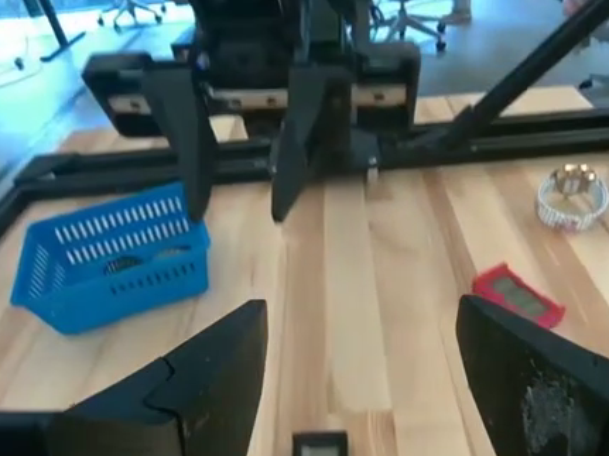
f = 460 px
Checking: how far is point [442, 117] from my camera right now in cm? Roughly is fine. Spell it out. Sixty centimetres.
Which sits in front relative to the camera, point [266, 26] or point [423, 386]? Point [266, 26].
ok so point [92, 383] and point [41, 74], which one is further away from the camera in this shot Point [41, 74].
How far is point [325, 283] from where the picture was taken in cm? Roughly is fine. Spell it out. Forty centimetres.
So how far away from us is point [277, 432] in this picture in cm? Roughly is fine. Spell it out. Thirty centimetres.
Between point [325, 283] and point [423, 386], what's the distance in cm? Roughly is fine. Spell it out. Thirteen centimetres.
